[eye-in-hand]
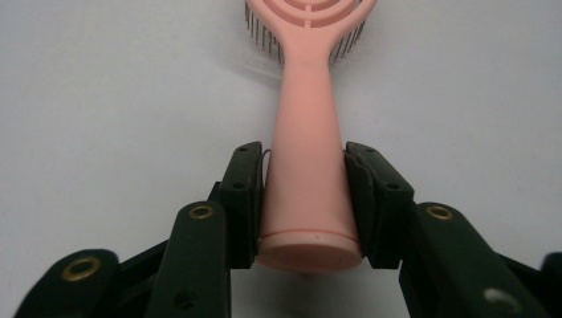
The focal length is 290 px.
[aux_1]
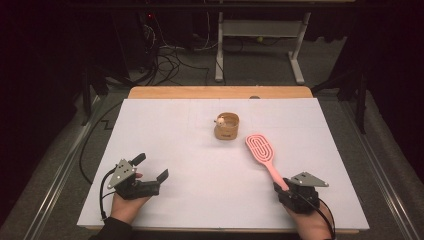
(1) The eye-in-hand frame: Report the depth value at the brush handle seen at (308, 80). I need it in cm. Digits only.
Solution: 10.8
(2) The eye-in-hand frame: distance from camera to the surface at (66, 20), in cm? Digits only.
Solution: 18.0
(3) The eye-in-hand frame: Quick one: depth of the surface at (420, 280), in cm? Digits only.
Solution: 6.3
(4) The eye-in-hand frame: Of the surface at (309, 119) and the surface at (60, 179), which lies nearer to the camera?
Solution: surface at (309, 119)
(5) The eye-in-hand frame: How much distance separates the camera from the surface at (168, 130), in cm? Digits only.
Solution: 14.0
